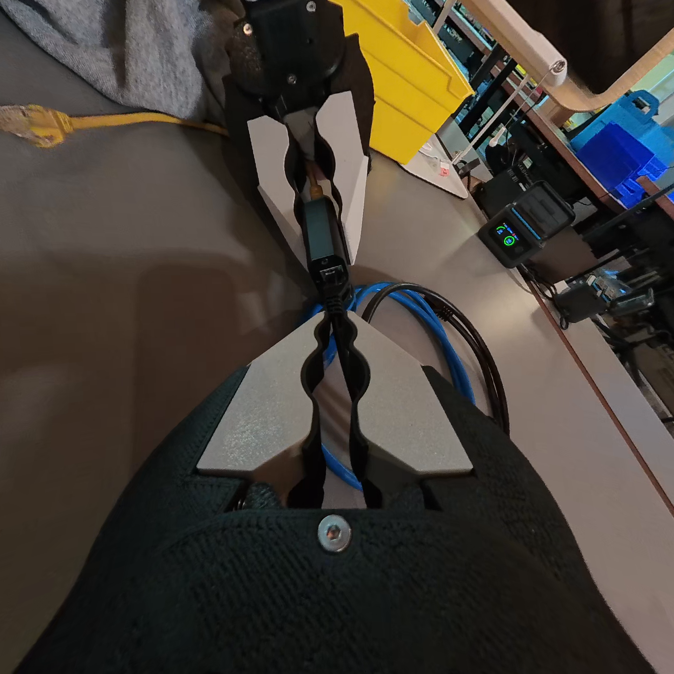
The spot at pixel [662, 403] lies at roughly 262 centimeters from the camera.
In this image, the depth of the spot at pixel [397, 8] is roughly 38 centimeters.
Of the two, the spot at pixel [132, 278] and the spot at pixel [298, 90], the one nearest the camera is the spot at pixel [132, 278].
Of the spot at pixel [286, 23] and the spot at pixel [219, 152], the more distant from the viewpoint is the spot at pixel [219, 152].
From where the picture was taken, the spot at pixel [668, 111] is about 252 centimeters away.
